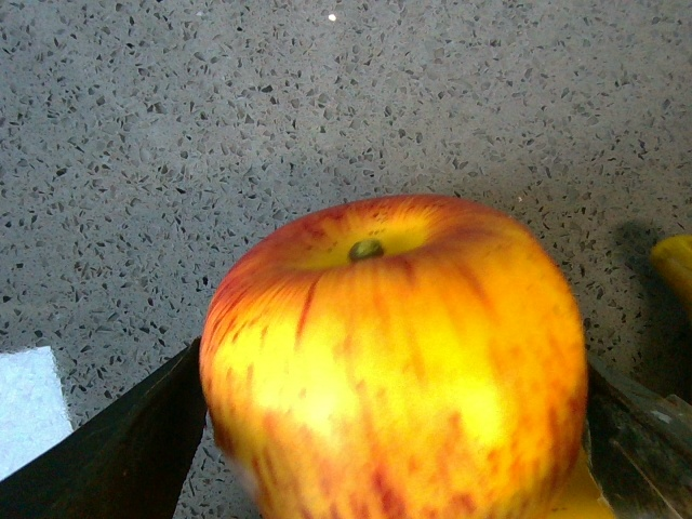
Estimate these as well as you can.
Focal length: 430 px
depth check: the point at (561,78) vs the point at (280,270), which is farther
the point at (561,78)
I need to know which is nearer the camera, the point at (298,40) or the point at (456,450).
the point at (456,450)
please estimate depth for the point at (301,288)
~70 millimeters
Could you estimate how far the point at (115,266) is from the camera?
~131 millimeters
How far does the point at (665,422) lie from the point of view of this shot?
~70 millimeters
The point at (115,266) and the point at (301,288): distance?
~88 millimeters
